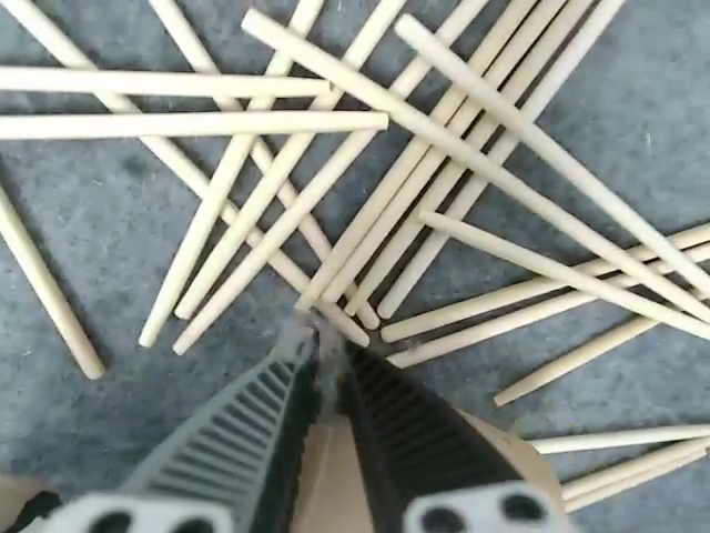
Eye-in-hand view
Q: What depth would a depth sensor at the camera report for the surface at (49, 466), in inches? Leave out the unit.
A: 6.5
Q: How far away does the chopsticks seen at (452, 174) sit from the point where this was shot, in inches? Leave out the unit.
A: 6.2
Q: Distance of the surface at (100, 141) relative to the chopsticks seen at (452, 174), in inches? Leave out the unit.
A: 4.0
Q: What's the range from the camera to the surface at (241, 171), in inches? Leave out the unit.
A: 5.8
